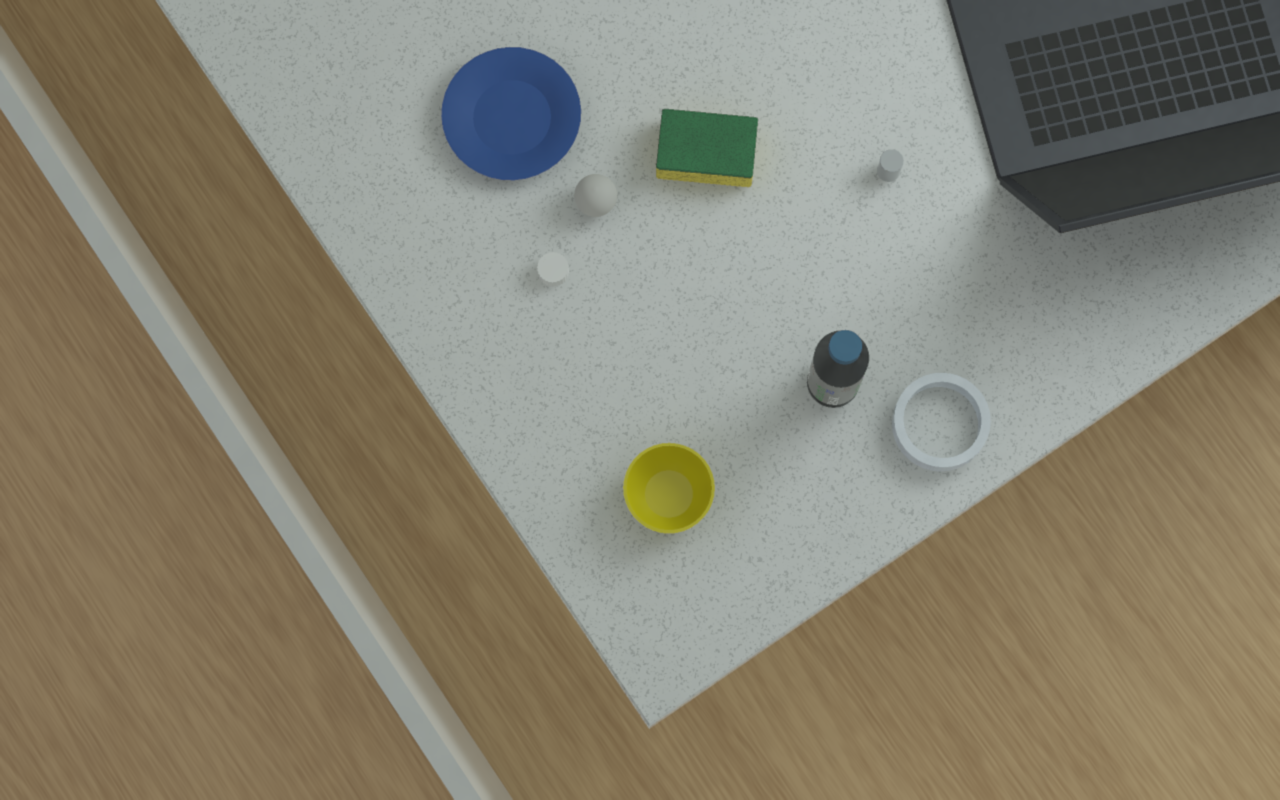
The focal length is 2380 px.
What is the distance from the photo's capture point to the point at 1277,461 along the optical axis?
3174 mm

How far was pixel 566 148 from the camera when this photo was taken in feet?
7.817

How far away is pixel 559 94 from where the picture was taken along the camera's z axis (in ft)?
7.875

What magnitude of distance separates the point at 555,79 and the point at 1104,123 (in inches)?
21.81

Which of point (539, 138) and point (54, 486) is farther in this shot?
point (54, 486)

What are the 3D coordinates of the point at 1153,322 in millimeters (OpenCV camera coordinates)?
(509, -77, 2360)

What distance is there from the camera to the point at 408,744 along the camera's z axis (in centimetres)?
310.2

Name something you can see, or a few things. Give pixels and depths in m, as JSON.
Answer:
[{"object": "cylinder", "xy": [890, 165], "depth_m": 2.360}, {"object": "plate", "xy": [511, 113], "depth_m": 2.404}]

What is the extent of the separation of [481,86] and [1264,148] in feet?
2.534

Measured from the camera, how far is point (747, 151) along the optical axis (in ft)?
7.741

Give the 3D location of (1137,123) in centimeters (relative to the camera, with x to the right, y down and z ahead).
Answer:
(50.0, -27.8, 239.0)

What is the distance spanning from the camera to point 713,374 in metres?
2.351

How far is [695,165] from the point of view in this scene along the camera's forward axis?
92.78 inches

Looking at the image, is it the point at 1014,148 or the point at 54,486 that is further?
the point at 54,486

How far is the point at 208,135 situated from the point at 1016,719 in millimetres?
1348

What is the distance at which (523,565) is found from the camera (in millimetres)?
3150

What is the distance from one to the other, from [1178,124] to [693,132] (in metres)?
0.488

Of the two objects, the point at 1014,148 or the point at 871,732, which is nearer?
the point at 1014,148
